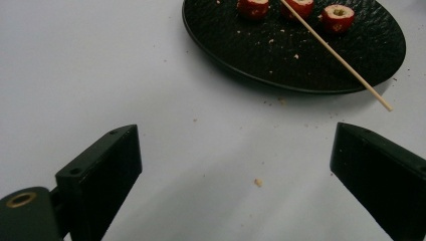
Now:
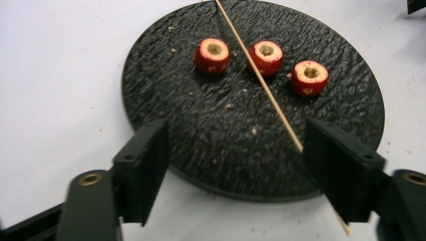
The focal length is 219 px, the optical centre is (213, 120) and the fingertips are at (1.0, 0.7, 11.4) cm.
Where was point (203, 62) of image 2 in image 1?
[248, 6]
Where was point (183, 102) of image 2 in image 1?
[233, 37]
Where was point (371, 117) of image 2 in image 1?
[393, 43]
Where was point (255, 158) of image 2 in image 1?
[302, 72]
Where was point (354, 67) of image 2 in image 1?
[373, 12]
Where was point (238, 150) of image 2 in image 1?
[286, 67]
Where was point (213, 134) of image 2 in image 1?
[263, 57]
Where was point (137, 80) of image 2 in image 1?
[194, 19]
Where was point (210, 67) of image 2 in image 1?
[253, 11]
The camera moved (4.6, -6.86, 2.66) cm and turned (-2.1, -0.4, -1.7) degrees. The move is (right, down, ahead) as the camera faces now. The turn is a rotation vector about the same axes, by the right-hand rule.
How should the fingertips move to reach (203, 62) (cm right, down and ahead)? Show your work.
Match in image 1: (248, 6)
Lens distortion: small
Corrected for the turn = (248, 6) rotated by (2.1, 0.4, 1.7) degrees = (254, -3)
Disparity in y = -3 - 62 = -65 px
Pixels from centre = -3 - 120 = -123 px
Depth = (focal length * move down - pixels from centre * move ahead) / disparity = (219 * (-6.86) - (-123) * 2.66) / (-65) = (-1502.34 - (-327.18)) / (-65) = -1175.16 / (-65) = 18.1 cm
Right of the camera = (x - centre x) * depth / focal length = (203 - 213) * 18.1 / 219 = -0.8 cm
Down from the camera = (y - centre y) * depth / focal length = (62 - 120) * 18.1 / 219 = -4.8 cm
From the fingertips = (right, down, depth) - fingertips = (-0.8, -4.8, 18.1) - (1.0, 0.7, 11.4) = (-1.8, -5.5, 6.7) cm
Would the fingertips close on that exact spot? no
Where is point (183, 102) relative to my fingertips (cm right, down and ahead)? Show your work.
Match in image 1: (233, 37)
Lens distortion: small
Corrected for the turn = (233, 37) rotated by (2.1, 0.4, 1.7) degrees = (237, 28)
Disparity in y = 28 - 102 = -74 px
Pixels from centre = 28 - 120 = -92 px
Depth = (focal length * move down - pixels from centre * move ahead) / disparity = (219 * (-6.86) - (-92) * 2.66) / (-74) = (-1502.34 - (-244.72)) / (-74) = -1257.62 / (-74) = 17.0 cm
Right of the camera = (x - centre x) * depth / focal length = (183 - 213) * 17.0 / 219 = -2.3 cm
Down from the camera = (y - centre y) * depth / focal length = (102 - 120) * 17.0 / 219 = -1.4 cm
From the fingertips = (right, down, depth) - fingertips = (-2.3, -1.4, 17.0) - (1.0, 0.7, 11.4) = (-3.3, -2.1, 5.6) cm
Would the fingertips close on that exact spot? no
